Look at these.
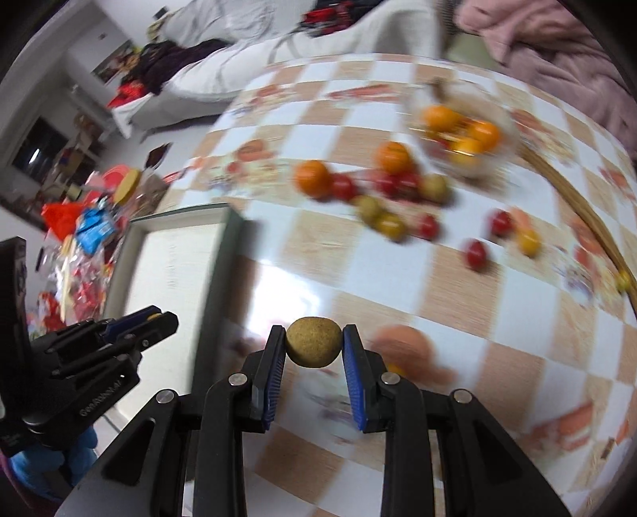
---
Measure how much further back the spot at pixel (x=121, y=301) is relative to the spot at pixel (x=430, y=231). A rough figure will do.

From the camera, the spot at pixel (x=121, y=301) is more distant than the spot at pixel (x=430, y=231) by 0.10 metres.

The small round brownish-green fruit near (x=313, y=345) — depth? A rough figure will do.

The scene depth at the small round brownish-green fruit near (x=313, y=345) is 0.10 metres.

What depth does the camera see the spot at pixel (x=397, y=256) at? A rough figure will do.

Relative to the camera, the spot at pixel (x=397, y=256) sits at a depth of 0.19 metres.

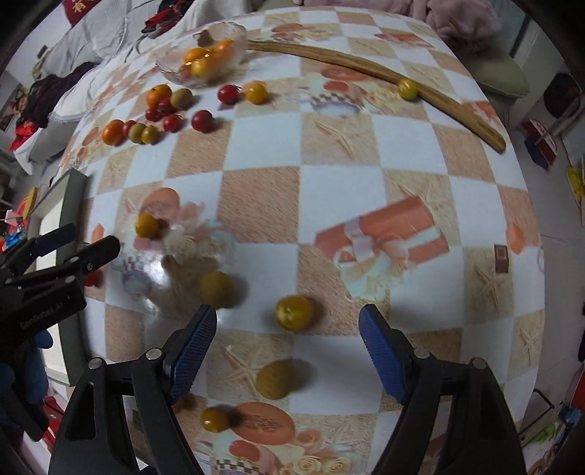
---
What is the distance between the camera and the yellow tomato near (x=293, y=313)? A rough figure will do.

From where the picture was taken, the yellow tomato near (x=293, y=313) is about 0.13 metres away.

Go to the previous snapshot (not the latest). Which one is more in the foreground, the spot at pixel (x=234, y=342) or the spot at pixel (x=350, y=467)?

From the camera's viewpoint, the closer of the spot at pixel (x=234, y=342) and the spot at pixel (x=350, y=467) is the spot at pixel (x=350, y=467).

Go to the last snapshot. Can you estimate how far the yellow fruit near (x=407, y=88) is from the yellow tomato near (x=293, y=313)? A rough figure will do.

The straight-line distance between the yellow tomato near (x=293, y=313) and the yellow fruit near (x=407, y=88) is 0.23 metres.

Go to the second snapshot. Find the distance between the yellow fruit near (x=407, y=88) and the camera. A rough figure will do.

The yellow fruit near (x=407, y=88) is at a depth of 0.16 metres.

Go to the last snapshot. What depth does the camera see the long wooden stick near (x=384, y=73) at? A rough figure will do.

The camera is separated from the long wooden stick near (x=384, y=73) by 0.17 metres.

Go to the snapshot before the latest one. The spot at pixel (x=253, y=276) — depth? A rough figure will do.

Seen from the camera, the spot at pixel (x=253, y=276) lies at a depth of 0.23 metres.

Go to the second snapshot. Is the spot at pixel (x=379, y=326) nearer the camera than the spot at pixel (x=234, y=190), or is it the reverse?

Between the spot at pixel (x=379, y=326) and the spot at pixel (x=234, y=190), the one that comes first in depth is the spot at pixel (x=379, y=326).

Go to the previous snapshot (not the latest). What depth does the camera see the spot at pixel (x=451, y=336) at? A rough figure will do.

The camera's distance to the spot at pixel (x=451, y=336) comes out to 0.16 metres.

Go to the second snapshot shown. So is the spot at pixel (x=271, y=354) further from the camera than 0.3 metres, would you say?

Nope.

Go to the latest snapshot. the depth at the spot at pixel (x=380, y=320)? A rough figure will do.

By my estimate, the spot at pixel (x=380, y=320) is 0.10 metres from the camera.

